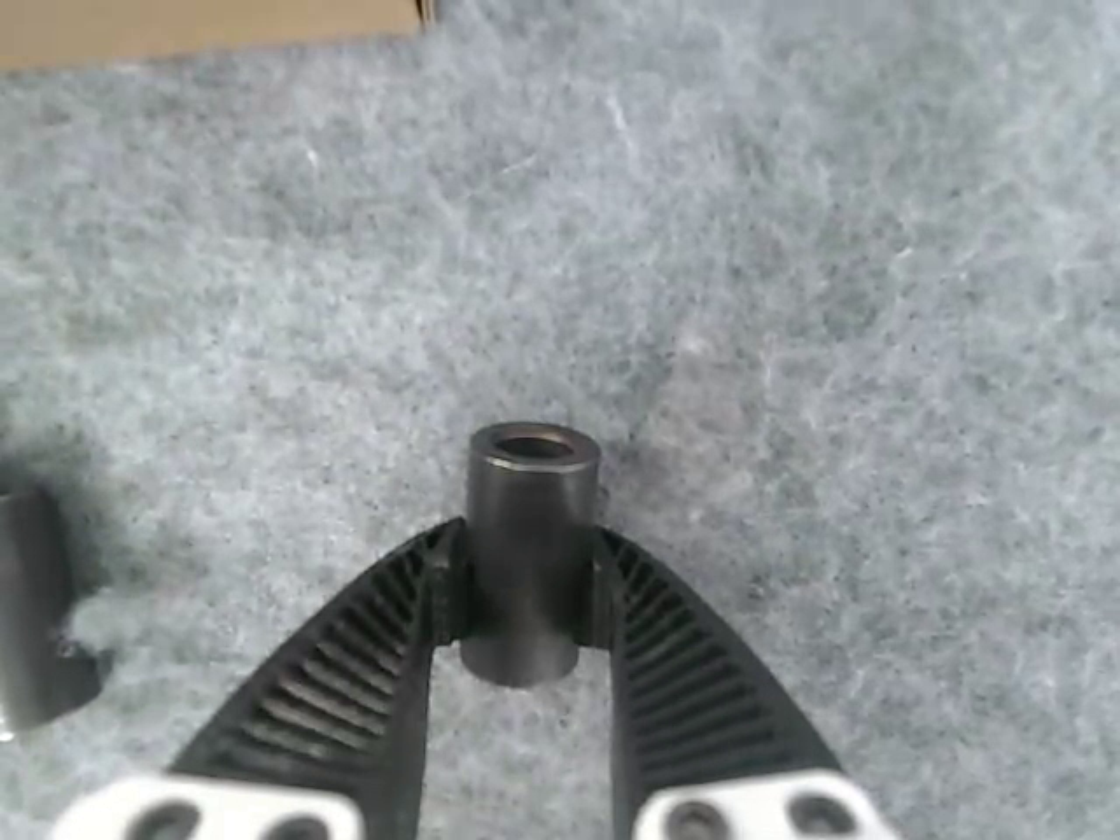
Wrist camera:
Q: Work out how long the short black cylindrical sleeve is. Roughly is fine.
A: approx. 4 cm
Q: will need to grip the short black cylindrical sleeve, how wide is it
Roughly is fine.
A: approx. 2 cm
